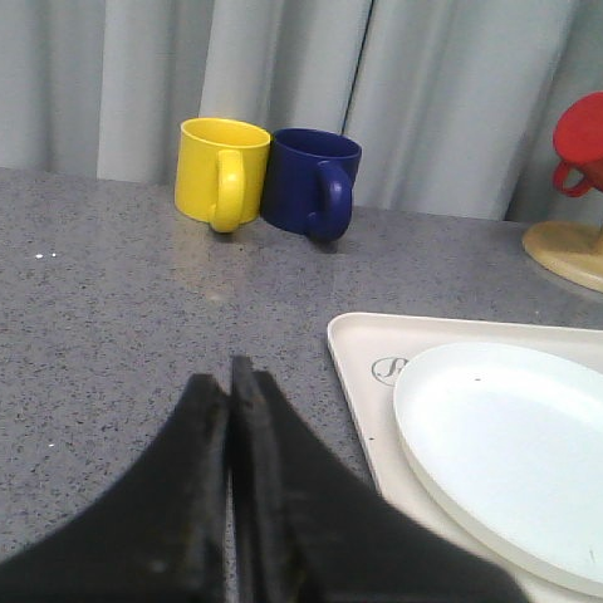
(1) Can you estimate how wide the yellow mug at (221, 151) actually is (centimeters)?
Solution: 8.4 cm
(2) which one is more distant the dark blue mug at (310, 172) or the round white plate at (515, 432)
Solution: The dark blue mug
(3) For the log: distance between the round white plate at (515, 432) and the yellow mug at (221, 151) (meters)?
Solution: 0.330 m
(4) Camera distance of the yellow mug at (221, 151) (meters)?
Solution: 0.560 m
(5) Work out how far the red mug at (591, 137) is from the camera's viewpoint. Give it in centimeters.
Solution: 52.3 cm
